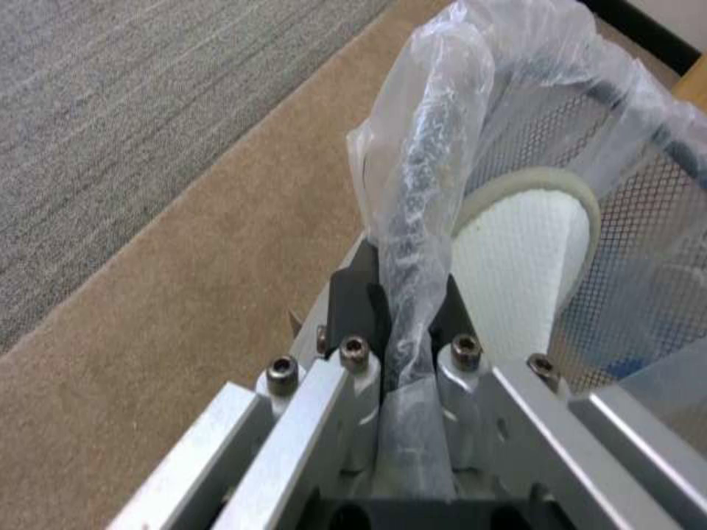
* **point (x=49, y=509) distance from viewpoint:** 13.4 inches.
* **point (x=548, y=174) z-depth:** 6.9 inches.
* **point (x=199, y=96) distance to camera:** 22.7 inches.
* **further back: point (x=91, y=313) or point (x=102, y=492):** Point (x=91, y=313).
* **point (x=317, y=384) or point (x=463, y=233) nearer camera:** Point (x=317, y=384).
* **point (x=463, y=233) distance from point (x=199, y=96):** 21.2 inches.
